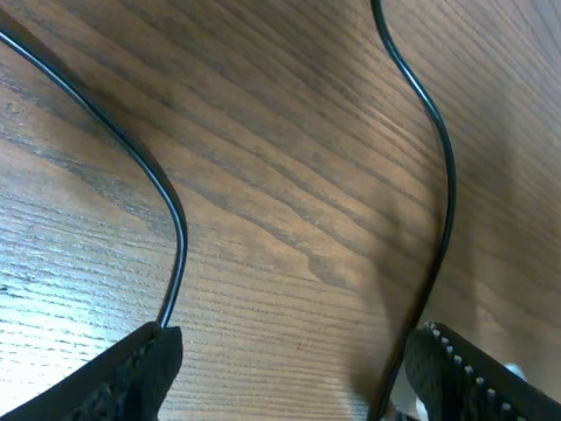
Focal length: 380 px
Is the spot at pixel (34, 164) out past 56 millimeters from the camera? yes
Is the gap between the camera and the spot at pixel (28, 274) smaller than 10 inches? yes
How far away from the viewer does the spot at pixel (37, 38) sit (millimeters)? approx. 127 millimeters
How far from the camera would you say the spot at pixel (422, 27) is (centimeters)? approx. 20 centimeters
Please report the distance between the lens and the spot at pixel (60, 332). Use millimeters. approx. 148 millimeters
